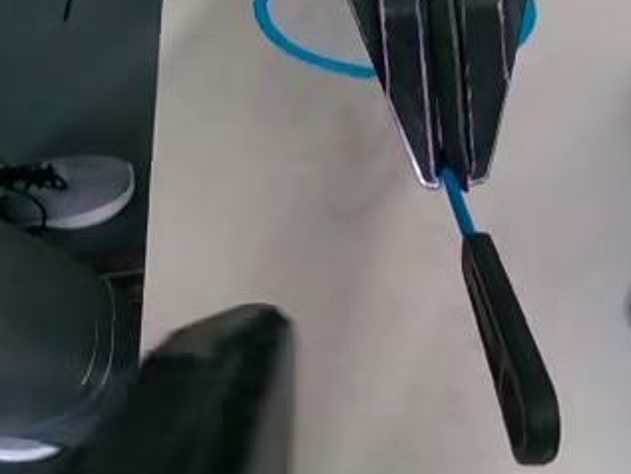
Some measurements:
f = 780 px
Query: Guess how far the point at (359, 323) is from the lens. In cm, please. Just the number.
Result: 25.4
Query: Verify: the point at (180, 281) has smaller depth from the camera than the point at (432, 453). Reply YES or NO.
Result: NO
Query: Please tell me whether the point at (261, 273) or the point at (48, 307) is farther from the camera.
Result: point at (48, 307)
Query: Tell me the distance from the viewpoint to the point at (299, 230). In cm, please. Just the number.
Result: 27.5
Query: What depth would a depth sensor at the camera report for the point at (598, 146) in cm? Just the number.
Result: 27.4
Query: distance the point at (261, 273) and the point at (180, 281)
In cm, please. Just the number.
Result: 2.7
